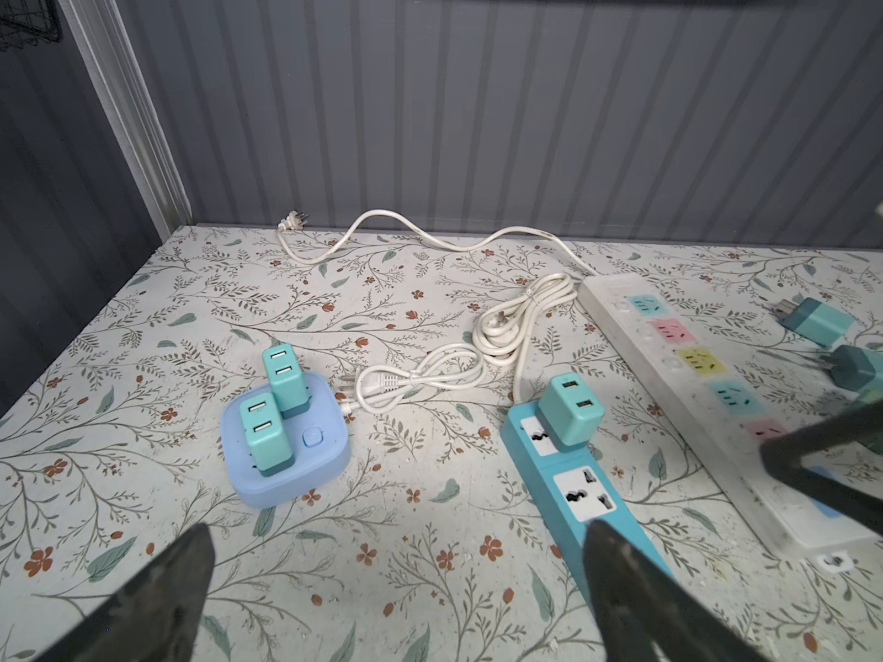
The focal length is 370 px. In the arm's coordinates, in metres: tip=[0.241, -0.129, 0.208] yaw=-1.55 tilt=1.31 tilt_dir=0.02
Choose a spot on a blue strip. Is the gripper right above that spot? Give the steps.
Blue strip: pixel (583, 492)
Where the gripper would land: below the image
Error right in the image ≈ 0.145 m
Error up in the image ≈ 0.096 m
Image right, in the arm's axes = (cos(yaw), sin(yaw)) = (cos(-1.55), sin(-1.55)) = (0.021, -1.000)
Image up, in the arm's axes = (-sin(yaw), cos(yaw)) = (1.000, 0.021)
Move = error right · image right + error up · image up = 0.145 · (0.021, -1.000) + 0.096 · (1.000, 0.021) = (0.099, -0.143) m
Target = tip + move = (0.241, -0.129) + (0.099, -0.143) = (0.340, -0.272) m
Length of the move = √(0.099² + (-0.143)²) = 0.174 m
Lined up (within 0.02 m)? 0.174 ≥ 0.02, so no
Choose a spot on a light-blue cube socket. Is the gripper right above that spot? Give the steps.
Light-blue cube socket: pixel (285, 453)
Where the gripper would land: below the image
Error right in the image ≈ -0.079 m
Error up in the image ≈ 0.114 m
Image right, in the arm's axes = (cos(yaw), sin(yaw)) = (cos(-1.55), sin(-1.55)) = (0.021, -1.000)
Image up, in the arm's axes = (-sin(yaw), cos(yaw)) = (1.000, 0.021)
Move = error right · image right + error up · image up = -0.079 · (0.021, -1.000) + 0.114 · (1.000, 0.021) = (0.112, 0.081) m
Target = tip + move = (0.241, -0.129) + (0.112, 0.081) = (0.353, -0.048) m
Length of the move = √(0.112² + 0.081²) = 0.138 m
Lined up (within 0.02 m)? 0.138 ≥ 0.02, so no
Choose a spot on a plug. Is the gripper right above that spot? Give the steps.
Plug: pixel (569, 415)
Where the gripper would land: below the image
Error right in the image ≈ 0.133 m
Error up in the image ≈ 0.131 m
Image right, in the arm's axes = (cos(yaw), sin(yaw)) = (cos(-1.55), sin(-1.55)) = (0.021, -1.000)
Image up, in the arm's axes = (-sin(yaw), cos(yaw)) = (1.000, 0.021)
Move = error right · image right + error up · image up = 0.133 · (0.021, -1.000) + 0.131 · (1.000, 0.021) = (0.134, -0.130) m
Target = tip + move = (0.241, -0.129) + (0.134, -0.130) = (0.375, -0.259) m
Length of the move = √(0.134² + (-0.130)²) = 0.187 m
Lined up (within 0.02 m)? 0.187 ≥ 0.02, so no
